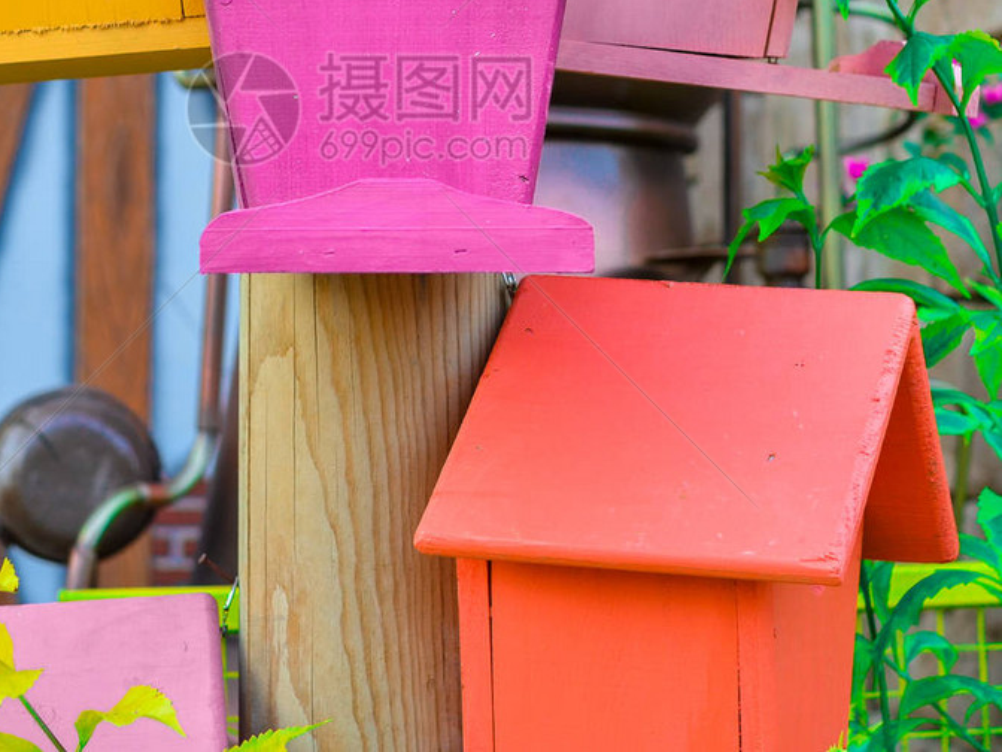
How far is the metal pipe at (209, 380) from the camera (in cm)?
366.1
